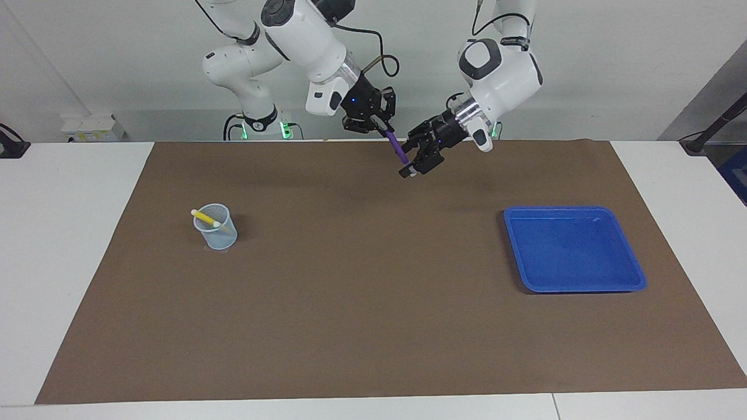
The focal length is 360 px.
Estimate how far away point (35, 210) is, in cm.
104.4
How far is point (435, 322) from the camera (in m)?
0.884
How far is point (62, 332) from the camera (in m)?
0.852
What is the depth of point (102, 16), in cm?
146.9
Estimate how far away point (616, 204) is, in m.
1.109
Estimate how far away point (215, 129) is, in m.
1.943
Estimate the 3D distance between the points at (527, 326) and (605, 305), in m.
0.222
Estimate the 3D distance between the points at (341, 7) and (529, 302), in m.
0.796
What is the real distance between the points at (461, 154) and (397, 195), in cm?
28.5
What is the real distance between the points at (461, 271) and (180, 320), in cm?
72.4
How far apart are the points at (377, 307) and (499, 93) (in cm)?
56.5
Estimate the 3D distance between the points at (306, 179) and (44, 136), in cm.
178.0
